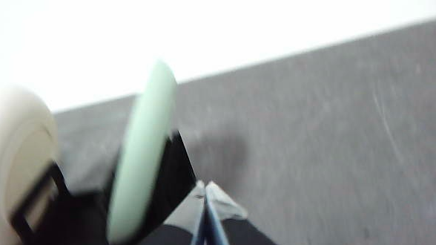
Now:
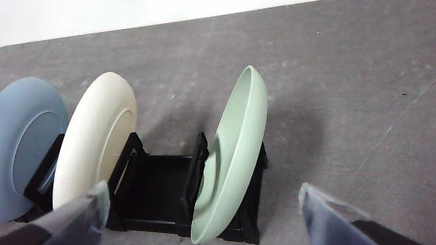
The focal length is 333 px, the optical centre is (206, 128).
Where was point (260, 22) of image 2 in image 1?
[187, 88]
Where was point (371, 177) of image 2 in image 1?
[292, 172]
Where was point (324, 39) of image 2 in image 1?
[242, 90]
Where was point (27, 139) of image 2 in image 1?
out of view
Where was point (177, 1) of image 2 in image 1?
[112, 80]
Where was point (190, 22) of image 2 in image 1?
[124, 97]
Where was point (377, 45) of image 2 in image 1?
[285, 87]
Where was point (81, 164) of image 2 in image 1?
out of view
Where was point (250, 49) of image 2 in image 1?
[179, 106]
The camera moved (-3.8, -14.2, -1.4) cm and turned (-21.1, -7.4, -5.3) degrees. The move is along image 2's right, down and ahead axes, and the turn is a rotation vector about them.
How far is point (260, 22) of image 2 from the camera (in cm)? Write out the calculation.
Match in image 1: (187, 88)
Lens distortion: small
With the camera's turn undone = (187, 88) rotated by (21.1, 7.4, 5.3) degrees = (241, -49)
Shift in y = -49 - 22 = -71 px
Pixels from centre = -49 - 128 = -177 px
Depth = (focal length × move down - pixels from centre × move ahead) / shift = (333 × (-14.2) - (-177) × (-1.4)) / (-71) = (-4728.6 - 247.8) / (-71) = -4976.4 / (-71) = 70.1 cm
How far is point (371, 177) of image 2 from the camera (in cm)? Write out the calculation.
Match in image 1: (292, 172)
Lens distortion: small
With the camera's turn undone = (292, 172) rotated by (21.1, 7.4, 5.3) degrees = (343, 57)
Shift in y = 57 - 177 = -120 px
Pixels from centre = 57 - 128 = -71 px
Depth = (focal length × move down - pixels from centre × move ahead) / shift = (333 × (-14.2) - (-71) × (-1.4)) / (-120) = (-4728.6 - 99.4) / (-120) = -4828 / (-120) = 40.2 cm
